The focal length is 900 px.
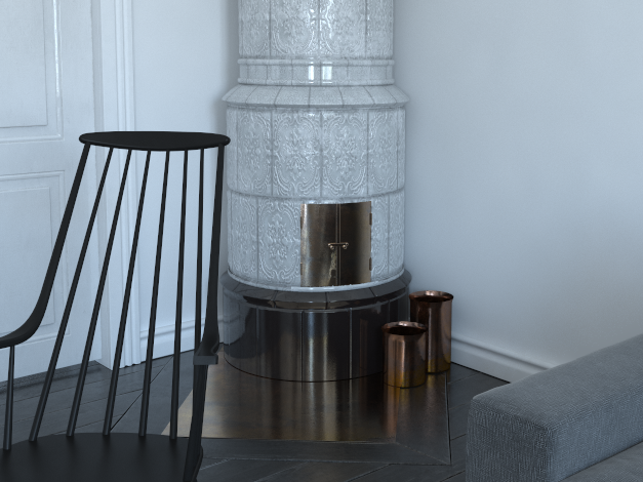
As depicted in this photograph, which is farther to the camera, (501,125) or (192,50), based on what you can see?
(192,50)

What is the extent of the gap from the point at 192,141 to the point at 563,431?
1.16 m

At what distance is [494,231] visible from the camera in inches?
132

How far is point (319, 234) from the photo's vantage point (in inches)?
131

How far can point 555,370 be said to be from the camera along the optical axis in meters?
2.08

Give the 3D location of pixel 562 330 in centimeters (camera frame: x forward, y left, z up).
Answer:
(317, -85, -32)

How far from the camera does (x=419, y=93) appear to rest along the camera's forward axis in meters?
3.57

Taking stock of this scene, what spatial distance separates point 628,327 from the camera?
296cm

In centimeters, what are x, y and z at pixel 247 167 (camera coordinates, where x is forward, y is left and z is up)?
(338, 27, 27)

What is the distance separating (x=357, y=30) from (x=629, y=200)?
3.76ft

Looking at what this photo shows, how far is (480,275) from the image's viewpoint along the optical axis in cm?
344

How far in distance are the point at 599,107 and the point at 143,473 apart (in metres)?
1.87

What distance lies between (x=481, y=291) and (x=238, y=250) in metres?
0.94

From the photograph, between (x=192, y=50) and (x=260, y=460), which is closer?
(x=260, y=460)

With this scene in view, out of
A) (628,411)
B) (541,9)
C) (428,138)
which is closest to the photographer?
(628,411)

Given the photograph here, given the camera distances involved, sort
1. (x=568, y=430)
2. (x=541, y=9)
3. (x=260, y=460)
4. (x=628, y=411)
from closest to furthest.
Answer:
1. (x=568, y=430)
2. (x=628, y=411)
3. (x=260, y=460)
4. (x=541, y=9)

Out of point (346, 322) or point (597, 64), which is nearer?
point (597, 64)

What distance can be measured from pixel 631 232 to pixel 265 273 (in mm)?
1328

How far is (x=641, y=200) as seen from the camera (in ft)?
9.33

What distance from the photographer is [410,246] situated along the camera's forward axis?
3730 mm

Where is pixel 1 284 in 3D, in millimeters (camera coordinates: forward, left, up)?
(3331, 1137, -150)

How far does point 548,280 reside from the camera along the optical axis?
3.19 meters

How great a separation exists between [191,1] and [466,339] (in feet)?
5.61
